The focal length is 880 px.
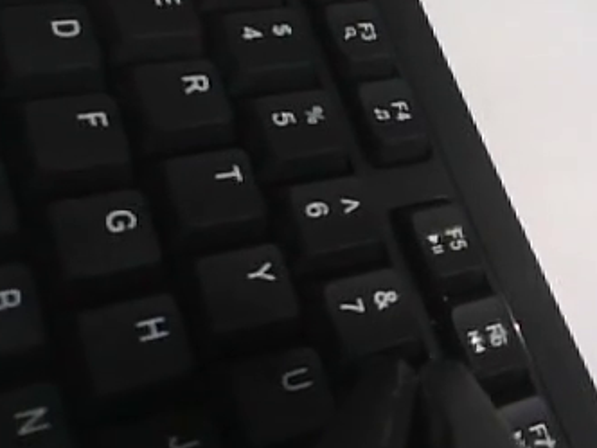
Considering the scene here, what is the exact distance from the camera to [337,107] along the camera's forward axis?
0.17m

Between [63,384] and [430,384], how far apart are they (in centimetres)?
5.7

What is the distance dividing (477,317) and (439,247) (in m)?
0.01

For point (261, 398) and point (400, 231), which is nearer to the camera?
point (261, 398)

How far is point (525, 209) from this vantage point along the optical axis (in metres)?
0.20

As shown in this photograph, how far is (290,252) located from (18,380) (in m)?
0.04

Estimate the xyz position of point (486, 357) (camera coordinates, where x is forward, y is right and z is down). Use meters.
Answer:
(0.147, 0.032, 0.023)

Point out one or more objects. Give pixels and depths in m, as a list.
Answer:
- keyboard (99, 150): 0.148 m

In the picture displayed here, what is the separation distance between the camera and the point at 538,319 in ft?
0.51

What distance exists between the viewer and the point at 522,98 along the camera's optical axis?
211 millimetres

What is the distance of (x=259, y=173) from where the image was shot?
0.16m

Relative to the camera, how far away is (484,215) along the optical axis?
16.4 centimetres

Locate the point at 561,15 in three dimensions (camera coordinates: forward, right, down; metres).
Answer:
(0.227, 0.069, -0.055)

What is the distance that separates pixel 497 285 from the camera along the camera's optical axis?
0.514 feet

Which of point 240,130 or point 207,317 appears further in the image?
point 240,130

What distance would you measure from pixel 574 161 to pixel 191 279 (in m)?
0.11

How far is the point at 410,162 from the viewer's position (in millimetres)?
166
